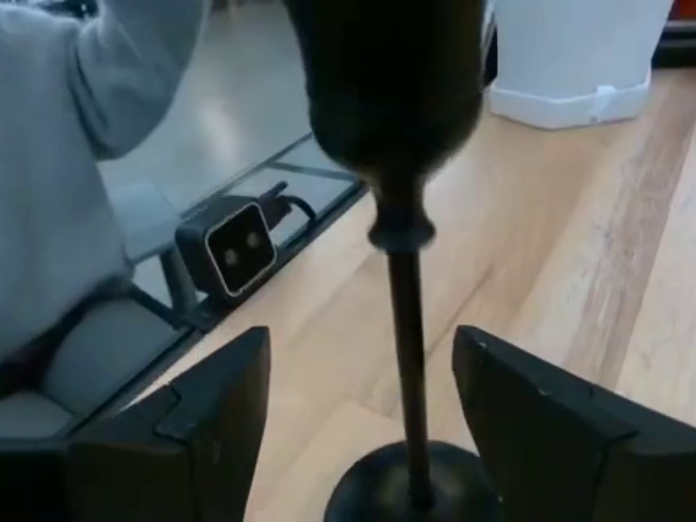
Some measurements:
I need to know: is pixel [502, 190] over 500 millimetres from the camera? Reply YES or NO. NO
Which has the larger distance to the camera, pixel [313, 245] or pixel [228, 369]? pixel [313, 245]
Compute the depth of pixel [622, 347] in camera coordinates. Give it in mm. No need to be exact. 208
